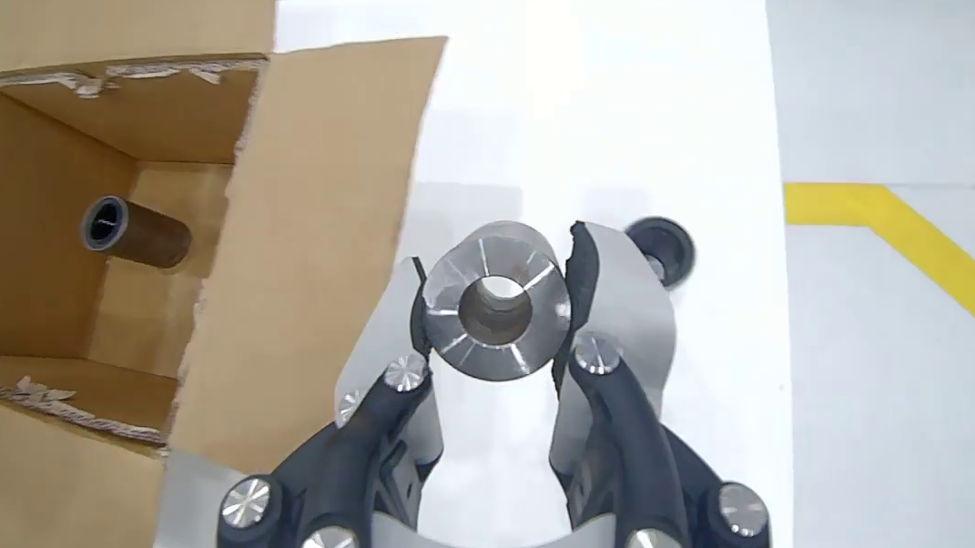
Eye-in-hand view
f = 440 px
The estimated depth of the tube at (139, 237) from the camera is 0.373 m.
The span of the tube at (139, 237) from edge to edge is 0.050 m.
